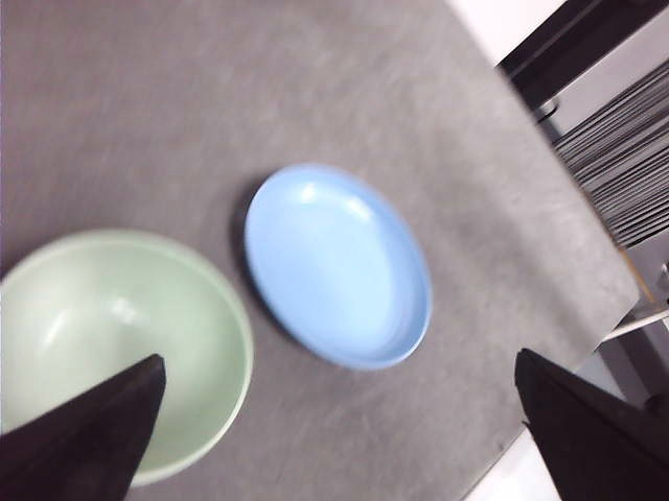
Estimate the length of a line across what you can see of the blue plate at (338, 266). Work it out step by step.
Real size: about 19.7 cm
Edges: (265, 182), (410, 352)
Size in the image = sqrt((410 - 265)^2 + (352 - 182)^2) = 223 px
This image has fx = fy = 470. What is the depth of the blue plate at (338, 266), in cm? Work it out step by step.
Distance = focal length * real size / size in the image = 470 * 19.7 / 223 = 41.5 cm
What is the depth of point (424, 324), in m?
0.45
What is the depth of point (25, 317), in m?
0.26
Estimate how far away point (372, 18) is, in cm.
76.0
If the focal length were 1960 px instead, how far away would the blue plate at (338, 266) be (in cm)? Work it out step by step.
Distance = focal length * real size / size in the image = 1960 * 19.7 / 223 = 173.1 cm
